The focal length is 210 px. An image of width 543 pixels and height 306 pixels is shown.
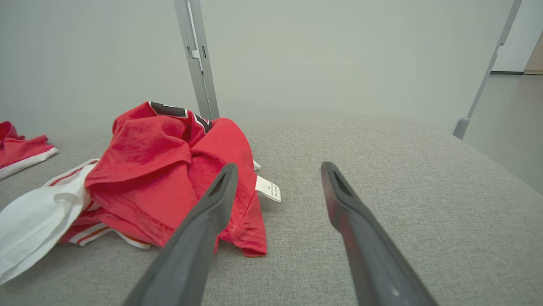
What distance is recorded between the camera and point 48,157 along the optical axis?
35.9 cm

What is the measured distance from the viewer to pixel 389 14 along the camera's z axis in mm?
624

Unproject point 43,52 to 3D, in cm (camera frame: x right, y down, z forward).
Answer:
(-80.2, -35.5, 68.8)

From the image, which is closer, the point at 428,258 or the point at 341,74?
the point at 428,258

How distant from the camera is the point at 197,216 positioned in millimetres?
76

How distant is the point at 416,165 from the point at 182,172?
1.069ft

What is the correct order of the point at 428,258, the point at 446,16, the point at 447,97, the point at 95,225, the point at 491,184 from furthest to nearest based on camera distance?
the point at 447,97 > the point at 446,16 > the point at 491,184 > the point at 95,225 > the point at 428,258

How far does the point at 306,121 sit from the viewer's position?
473 millimetres

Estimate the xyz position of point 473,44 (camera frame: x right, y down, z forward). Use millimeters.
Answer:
(675, -358, 659)

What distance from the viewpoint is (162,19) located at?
645 millimetres

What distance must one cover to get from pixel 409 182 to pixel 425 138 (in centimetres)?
16.6

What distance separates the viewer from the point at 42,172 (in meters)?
0.33

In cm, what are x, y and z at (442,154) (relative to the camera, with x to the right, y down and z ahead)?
(28.9, 0.3, 34.4)

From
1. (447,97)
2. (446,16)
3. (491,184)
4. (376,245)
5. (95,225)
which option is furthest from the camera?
(447,97)

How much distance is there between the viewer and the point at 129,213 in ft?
0.65

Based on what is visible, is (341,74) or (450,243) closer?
(450,243)

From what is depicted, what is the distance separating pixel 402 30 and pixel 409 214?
2.185 ft

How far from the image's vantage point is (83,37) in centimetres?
66.8

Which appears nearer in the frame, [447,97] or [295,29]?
[295,29]

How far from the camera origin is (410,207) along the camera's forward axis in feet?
0.81

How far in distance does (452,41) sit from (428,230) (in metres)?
0.76

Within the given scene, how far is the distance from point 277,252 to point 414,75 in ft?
2.62

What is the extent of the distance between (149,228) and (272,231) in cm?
11.7
